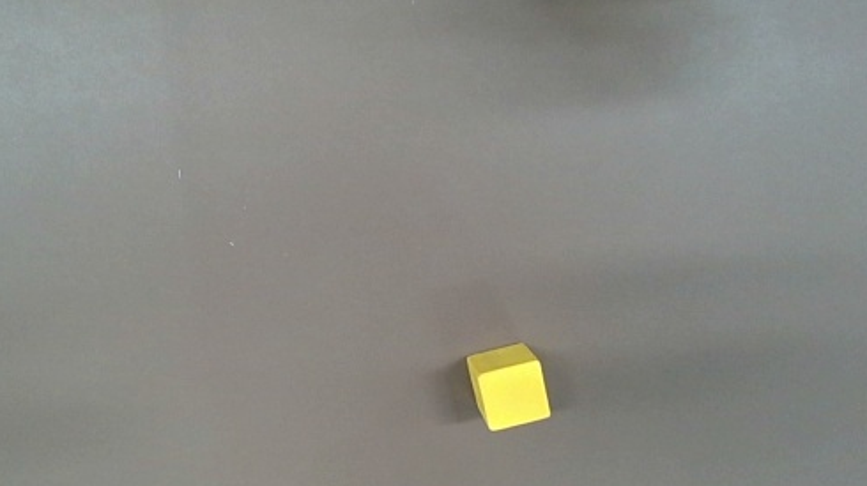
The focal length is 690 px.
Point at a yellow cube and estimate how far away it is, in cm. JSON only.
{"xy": [506, 375], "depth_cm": 52.2}
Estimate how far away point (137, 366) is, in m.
0.57
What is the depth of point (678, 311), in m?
0.56
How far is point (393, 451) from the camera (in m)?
0.59
